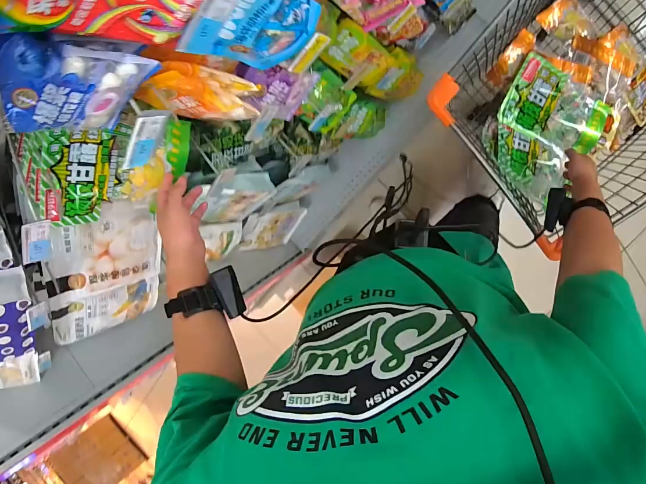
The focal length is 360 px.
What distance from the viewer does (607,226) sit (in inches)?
14.91

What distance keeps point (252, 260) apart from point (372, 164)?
1.872 feet

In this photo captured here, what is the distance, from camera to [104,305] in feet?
2.319

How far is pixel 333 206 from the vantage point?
1402 millimetres

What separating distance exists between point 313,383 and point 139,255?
53.9 centimetres

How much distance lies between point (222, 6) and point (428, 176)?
1.094m

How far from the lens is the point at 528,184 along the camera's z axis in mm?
712

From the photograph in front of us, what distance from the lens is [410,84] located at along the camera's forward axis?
104.2 centimetres

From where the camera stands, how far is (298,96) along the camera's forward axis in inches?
30.18

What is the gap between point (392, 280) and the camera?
0.411 metres

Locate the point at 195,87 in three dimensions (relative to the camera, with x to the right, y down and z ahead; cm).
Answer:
(-18.9, -22.8, 46.9)

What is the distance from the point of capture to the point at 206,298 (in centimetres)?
46.2

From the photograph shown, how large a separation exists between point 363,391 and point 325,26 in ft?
2.381

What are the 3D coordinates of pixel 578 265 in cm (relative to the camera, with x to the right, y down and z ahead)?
(31.9, 3.2, 36.3)

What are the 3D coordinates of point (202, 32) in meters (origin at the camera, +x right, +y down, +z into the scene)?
(-0.128, -0.220, 0.314)

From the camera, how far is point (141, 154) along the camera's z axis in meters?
0.403

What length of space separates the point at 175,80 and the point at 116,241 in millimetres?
343
